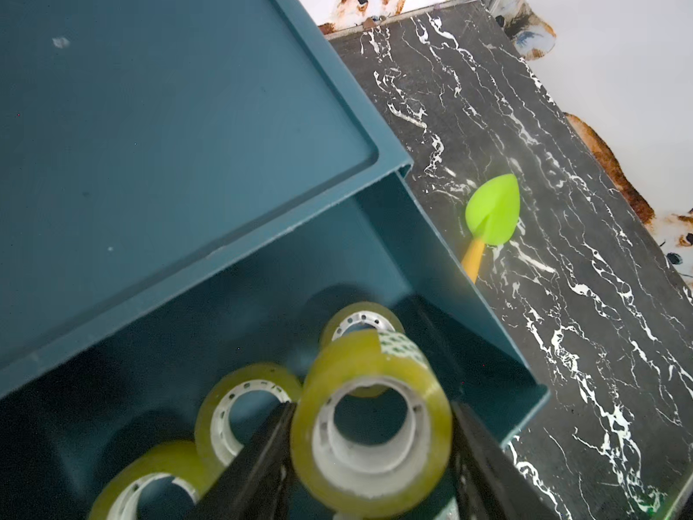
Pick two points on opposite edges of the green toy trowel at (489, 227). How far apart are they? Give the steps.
Actual span: about 6.3 cm
Edge pixels: (467, 226), (514, 229)
Apparent span = sqrt((514 - 467)^2 + (229 - 226)^2) = 47 px
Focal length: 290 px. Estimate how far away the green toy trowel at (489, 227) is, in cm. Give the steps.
Distance = focal length * actual span / apparent span = 290 * 6.3 / 47 = 38.9 cm
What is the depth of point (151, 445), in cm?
13.4
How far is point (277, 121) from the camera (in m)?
0.115
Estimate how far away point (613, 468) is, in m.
0.343
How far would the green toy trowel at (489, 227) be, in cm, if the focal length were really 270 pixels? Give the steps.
Distance = focal length * actual span / apparent span = 270 * 6.3 / 47 = 36.2 cm
